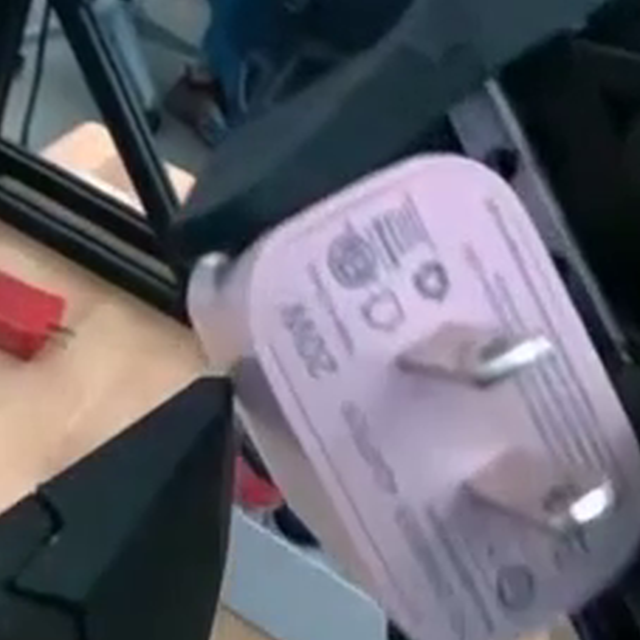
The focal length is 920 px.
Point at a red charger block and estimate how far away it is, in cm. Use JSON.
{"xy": [9, 317], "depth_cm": 61.9}
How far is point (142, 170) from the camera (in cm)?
66.0
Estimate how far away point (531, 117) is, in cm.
15.5
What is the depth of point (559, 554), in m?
0.08
